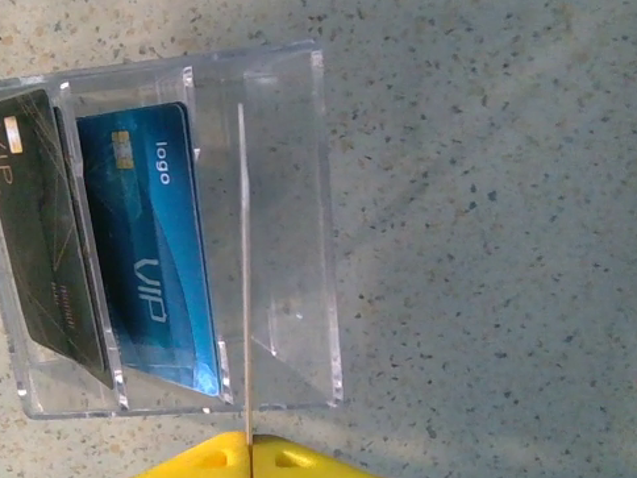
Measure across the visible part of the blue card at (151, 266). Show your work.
Real size ≈ 8.5 cm
Endpoints: (131, 109), (167, 379)
Size in pixels = sqrt((167 - 131)^2 + (379 - 109)^2) = 272 px
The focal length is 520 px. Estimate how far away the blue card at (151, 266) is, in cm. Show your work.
Distance from the camera = focal length * real size / size in pixels = 520 * 8.5 / 272 = 16.2 cm
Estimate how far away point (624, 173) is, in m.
0.21
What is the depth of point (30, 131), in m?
0.15
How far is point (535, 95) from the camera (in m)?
0.20
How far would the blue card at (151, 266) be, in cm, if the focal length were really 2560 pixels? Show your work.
Distance from the camera = focal length * real size / size in pixels = 2560 * 8.5 / 272 = 80.0 cm
